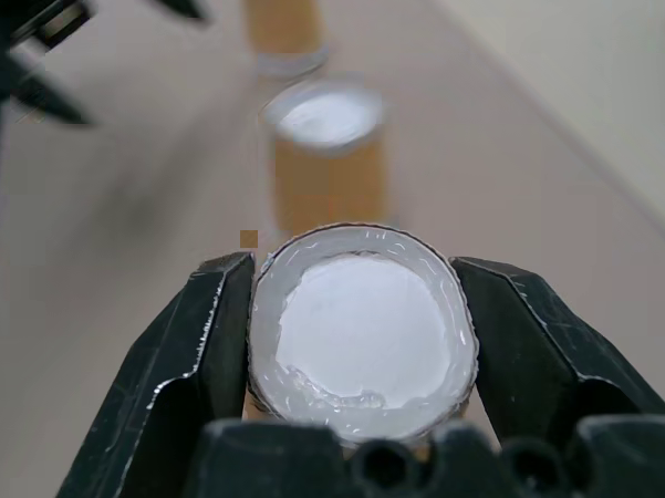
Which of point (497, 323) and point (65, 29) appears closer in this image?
point (497, 323)

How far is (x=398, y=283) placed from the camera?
0.096 meters

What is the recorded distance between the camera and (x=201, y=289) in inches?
2.95

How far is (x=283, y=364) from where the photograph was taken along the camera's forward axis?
0.281 ft

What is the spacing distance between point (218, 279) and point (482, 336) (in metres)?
0.052

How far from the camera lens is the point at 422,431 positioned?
0.077 meters

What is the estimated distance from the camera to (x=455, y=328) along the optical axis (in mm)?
89

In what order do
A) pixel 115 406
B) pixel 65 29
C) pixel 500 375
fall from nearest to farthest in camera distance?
pixel 115 406, pixel 500 375, pixel 65 29

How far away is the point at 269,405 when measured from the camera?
0.263 feet

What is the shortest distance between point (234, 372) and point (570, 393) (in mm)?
53

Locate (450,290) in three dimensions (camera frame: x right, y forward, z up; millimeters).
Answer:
(25, 93, -9)

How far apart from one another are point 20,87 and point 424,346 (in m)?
0.189

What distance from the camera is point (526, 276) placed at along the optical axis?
80 millimetres

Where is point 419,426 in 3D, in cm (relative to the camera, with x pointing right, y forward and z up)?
(1.6, 7.8, -3.2)

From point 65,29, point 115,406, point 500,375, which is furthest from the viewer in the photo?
point 65,29

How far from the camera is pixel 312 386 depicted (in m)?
0.083

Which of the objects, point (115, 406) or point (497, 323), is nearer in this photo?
point (115, 406)

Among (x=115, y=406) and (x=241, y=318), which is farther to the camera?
(x=241, y=318)

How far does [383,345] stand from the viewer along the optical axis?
0.290 ft

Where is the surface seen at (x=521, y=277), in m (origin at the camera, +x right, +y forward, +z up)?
(0.034, 0.079, -0.005)
